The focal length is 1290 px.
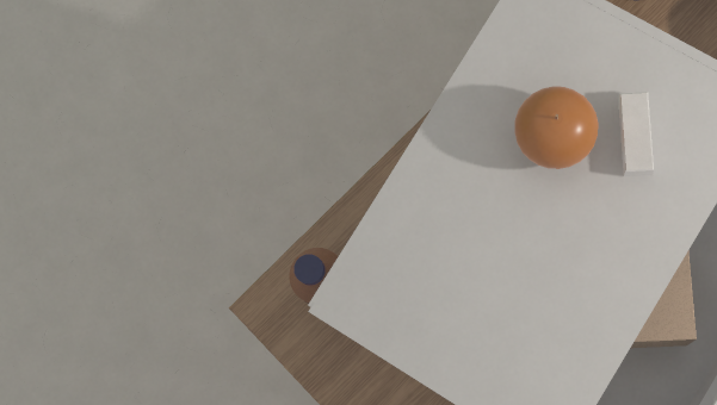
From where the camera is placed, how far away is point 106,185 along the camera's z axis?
2175 mm

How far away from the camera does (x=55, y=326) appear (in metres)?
2.14

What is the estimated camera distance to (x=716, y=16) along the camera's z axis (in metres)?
1.47

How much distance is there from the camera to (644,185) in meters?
1.17

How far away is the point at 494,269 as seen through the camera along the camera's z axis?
1172 mm

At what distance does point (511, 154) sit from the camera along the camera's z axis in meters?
1.19

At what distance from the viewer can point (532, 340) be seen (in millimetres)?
1156

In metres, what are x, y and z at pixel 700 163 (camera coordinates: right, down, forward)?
(0.308, -0.035, 1.165)

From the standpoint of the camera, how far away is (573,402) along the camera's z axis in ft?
3.75

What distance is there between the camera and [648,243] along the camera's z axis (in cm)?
115.8

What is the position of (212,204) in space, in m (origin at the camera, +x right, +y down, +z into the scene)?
(-0.241, 0.003, 2.144)

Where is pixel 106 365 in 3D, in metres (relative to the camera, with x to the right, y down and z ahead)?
(-0.411, 0.265, 2.118)

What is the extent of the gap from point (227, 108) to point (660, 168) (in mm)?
1124
